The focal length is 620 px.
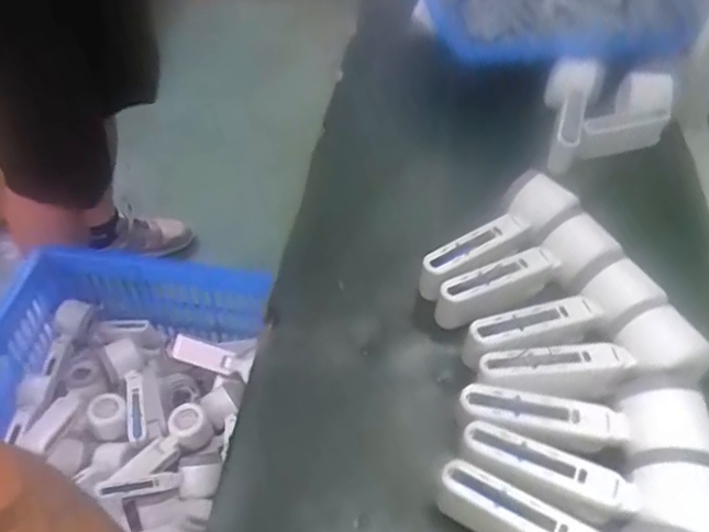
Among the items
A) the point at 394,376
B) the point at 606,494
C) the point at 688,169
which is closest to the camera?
the point at 606,494

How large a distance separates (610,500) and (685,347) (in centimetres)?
12.5

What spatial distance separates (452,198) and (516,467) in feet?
1.275

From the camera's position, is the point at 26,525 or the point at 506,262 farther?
the point at 506,262

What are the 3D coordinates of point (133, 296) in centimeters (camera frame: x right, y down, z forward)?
(-32.2, 4.4, 90.9)

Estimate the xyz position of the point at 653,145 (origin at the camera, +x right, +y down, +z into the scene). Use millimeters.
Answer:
(306, -123, 638)

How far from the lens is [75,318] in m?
0.899

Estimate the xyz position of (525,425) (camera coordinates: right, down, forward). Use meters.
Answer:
(0.112, 0.105, 0.408)

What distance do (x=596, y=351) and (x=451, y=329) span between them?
0.110 meters

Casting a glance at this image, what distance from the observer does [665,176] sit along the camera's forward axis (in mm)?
625

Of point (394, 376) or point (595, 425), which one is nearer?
point (595, 425)

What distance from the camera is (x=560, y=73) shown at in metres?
0.684

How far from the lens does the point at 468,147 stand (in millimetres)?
692

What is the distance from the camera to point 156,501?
0.803 meters

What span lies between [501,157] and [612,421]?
0.377 m

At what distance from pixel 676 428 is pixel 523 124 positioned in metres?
0.409

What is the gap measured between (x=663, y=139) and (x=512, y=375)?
36.2 cm

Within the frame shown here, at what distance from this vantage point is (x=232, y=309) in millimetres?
925

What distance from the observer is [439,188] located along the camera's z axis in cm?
70.8

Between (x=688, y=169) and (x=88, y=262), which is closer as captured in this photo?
(x=688, y=169)

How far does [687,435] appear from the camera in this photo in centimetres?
39.9

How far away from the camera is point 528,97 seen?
0.706m

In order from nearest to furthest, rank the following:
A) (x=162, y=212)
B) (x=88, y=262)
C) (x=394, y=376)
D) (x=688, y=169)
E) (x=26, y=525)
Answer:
(x=26, y=525) → (x=394, y=376) → (x=688, y=169) → (x=88, y=262) → (x=162, y=212)
